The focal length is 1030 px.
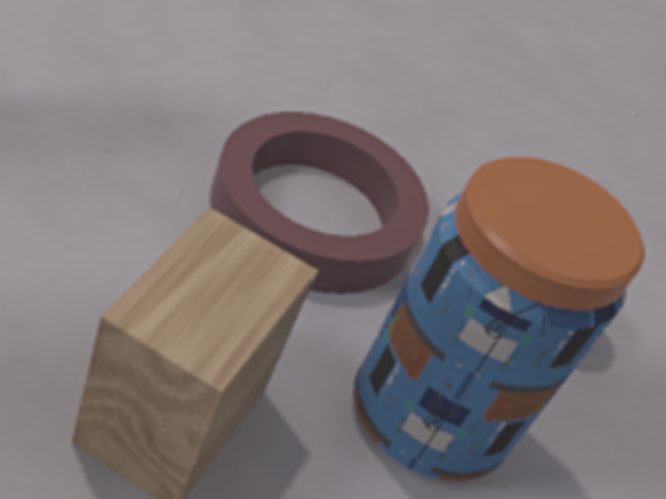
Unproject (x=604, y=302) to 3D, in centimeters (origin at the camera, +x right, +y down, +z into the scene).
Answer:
(9.2, 1.8, 37.3)

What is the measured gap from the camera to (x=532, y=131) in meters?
0.65

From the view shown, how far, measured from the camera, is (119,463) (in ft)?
1.28

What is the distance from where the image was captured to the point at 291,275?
38.8 centimetres

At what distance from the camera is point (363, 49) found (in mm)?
662

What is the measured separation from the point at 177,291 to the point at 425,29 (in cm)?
39.3

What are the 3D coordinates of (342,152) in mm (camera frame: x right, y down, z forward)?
(4, -52, 554)

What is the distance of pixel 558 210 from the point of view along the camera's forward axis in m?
0.39

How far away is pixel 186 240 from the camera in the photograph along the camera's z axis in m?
0.38

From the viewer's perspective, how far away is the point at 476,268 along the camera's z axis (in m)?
0.37

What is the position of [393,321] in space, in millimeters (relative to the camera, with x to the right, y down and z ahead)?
(23, 29, 420)

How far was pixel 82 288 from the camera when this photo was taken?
0.45m

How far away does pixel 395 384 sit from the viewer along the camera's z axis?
419 mm
